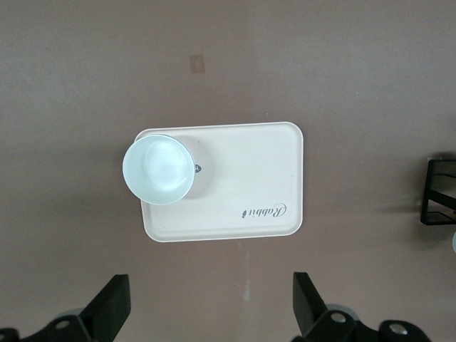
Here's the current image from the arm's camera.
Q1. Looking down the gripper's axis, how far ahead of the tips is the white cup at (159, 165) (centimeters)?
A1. 34 cm

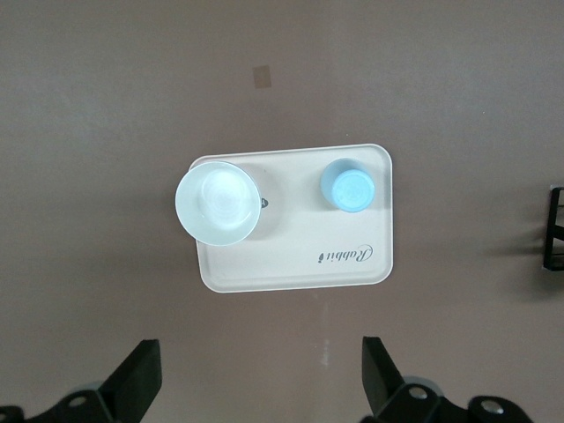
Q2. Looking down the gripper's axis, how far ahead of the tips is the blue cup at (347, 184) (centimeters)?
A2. 27 cm

